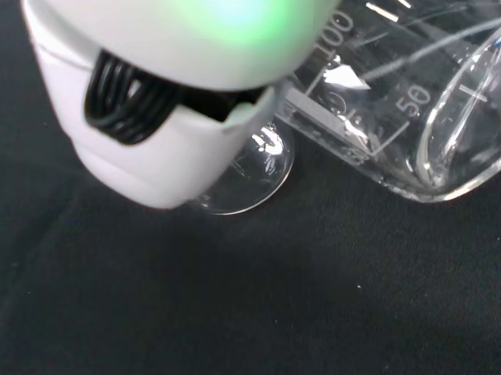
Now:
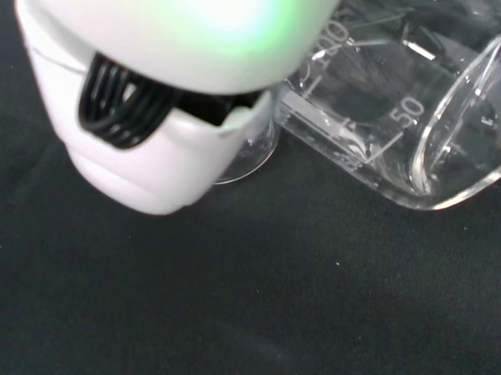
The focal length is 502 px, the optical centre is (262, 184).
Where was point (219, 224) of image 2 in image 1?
[235, 254]
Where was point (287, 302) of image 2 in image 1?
[307, 331]
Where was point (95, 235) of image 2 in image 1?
[116, 274]
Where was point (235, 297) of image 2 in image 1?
[252, 328]
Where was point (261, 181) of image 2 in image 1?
[276, 207]
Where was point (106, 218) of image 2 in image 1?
[127, 256]
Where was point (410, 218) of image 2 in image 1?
[435, 232]
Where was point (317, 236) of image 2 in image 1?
[336, 259]
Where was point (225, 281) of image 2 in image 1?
[242, 312]
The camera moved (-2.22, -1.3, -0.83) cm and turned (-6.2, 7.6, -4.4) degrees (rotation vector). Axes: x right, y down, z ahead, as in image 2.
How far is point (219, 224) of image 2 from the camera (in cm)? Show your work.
In image 1: (235, 254)
Lens distortion: small
With the camera's turn undone = (235, 254) rotated by (6.2, -7.6, 4.4) degrees = (165, 195)
Shift in x = 165 - 219 = -54 px
Pixels from centre = 165 - 262 = -97 px
Depth = (focal length * move right - pixels from centre * move ahead) / shift = (502 * (-2.22) - (-97) * (-0.83)) / (-54) = (-1114.44 - 80.51) / (-54) = -1194.95 / (-54) = 22.1 cm
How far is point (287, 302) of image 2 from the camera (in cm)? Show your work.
In image 1: (307, 331)
Lens distortion: small
With the camera's turn undone = (307, 331) rotated by (6.2, -7.6, 4.4) degrees = (231, 274)
Shift in x = 231 - 287 = -56 px
Pixels from centre = 231 - 262 = -31 px
Depth = (focal length * move right - pixels from centre * move ahead) / shift = (502 * (-2.22) - (-31) * (-0.83)) / (-56) = (-1114.44 - 25.73) / (-56) = -1140.17 / (-56) = 20.4 cm
